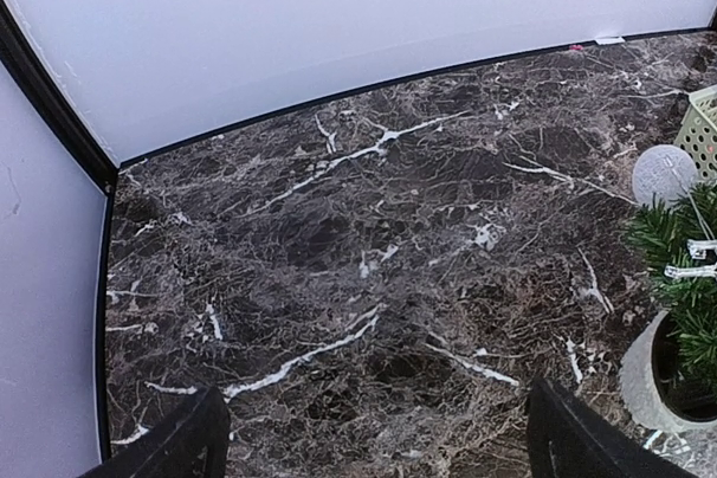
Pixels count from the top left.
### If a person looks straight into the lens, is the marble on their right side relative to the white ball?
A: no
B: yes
B: yes

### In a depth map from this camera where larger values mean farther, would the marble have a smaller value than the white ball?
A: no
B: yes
A: no

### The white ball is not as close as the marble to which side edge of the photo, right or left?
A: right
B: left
B: left

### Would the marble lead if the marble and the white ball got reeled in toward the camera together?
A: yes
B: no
B: no

